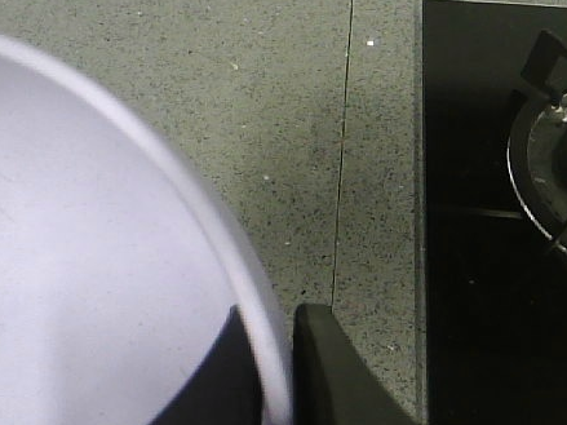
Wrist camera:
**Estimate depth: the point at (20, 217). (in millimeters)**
157

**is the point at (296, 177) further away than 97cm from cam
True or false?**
false

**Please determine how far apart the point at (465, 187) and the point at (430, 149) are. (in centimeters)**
4.0

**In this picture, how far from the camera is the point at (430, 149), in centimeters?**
47.3

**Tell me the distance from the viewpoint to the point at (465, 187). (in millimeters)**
456

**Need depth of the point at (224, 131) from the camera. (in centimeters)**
48.9

